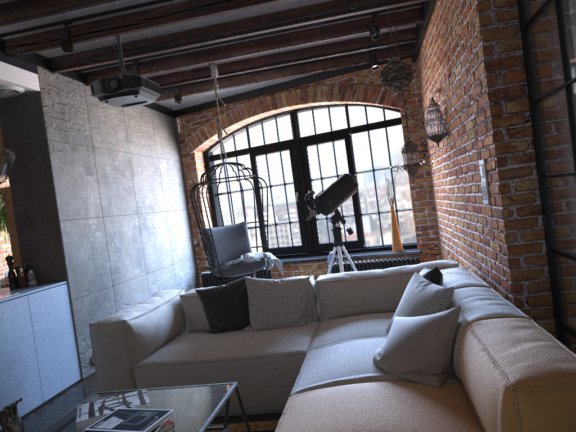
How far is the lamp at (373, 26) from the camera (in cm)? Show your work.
Edge pixels: (372, 15), (380, 37)
True span: about 19.7 cm
Span in the image = sqrt((380 - 372)^2 + (37 - 15)^2) = 23 px
Focal length: about 500 px
Distance = focal length * true span / span in the image = 500 * 19.7 / 23 = 428.3 cm
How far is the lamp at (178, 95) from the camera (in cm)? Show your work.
Edge pixels: (176, 87), (178, 103)
True span: about 18.4 cm
Span in the image = sqrt((178 - 176)^2 + (103 - 87)^2) = 16 px
Distance = focal length * true span / span in the image = 500 * 18.4 / 16 = 575.0 cm
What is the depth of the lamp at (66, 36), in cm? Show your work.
Edge pixels: (64, 24), (69, 52)
True span: about 20.4 cm
Span in the image = sqrt((69 - 64)^2 + (52 - 24)^2) = 28 px
Distance = focal length * true span / span in the image = 500 * 20.4 / 28 = 364.3 cm
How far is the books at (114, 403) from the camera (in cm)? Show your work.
Edge pixels: (76, 419), (148, 395)
True span: about 34.0 cm
Span in the image = sqrt((148 - 76)^2 + (419 - 395)^2) = 76 px
Distance = focal length * true span / span in the image = 500 * 34.0 / 76 = 223.7 cm
